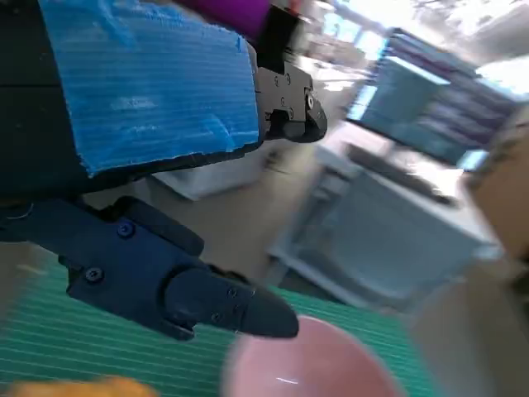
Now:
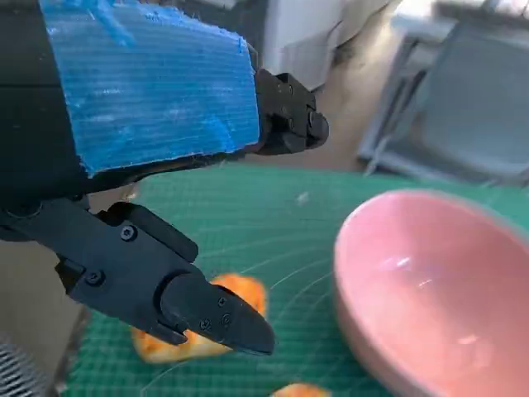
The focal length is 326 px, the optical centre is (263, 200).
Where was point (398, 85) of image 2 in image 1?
[314, 202]
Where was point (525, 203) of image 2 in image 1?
[394, 332]
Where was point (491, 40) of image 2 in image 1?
[384, 188]
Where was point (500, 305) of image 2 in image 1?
out of view
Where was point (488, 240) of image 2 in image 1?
[359, 366]
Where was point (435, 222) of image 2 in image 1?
[320, 343]
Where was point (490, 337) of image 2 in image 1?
out of view
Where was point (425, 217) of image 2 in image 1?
[313, 338]
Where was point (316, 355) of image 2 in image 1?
out of view
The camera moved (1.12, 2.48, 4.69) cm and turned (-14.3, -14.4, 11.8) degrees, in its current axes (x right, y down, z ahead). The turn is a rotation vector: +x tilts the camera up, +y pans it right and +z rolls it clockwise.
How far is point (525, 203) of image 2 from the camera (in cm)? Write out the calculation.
Match in image 1: (394, 332)
Lens distortion: small
Corrected for the turn = (394, 332) rotated by (14.3, 14.4, -11.8) degrees = (509, 217)
Shift in x = 509 - 525 = -16 px
Pixels from centre = 509 - 263 = 246 px
Depth = (focal length * move right - pixels from centre * move ahead) / shift = (326 * 1.12 - 246 * 4.69) / (-16) = (365.12 - 1153.74) / (-16) = -788.62 / (-16) = 49.3 cm
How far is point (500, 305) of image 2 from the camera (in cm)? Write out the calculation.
Match in image 1: out of view, so can't triangulate
Estimated depth ≈ 30.3 cm
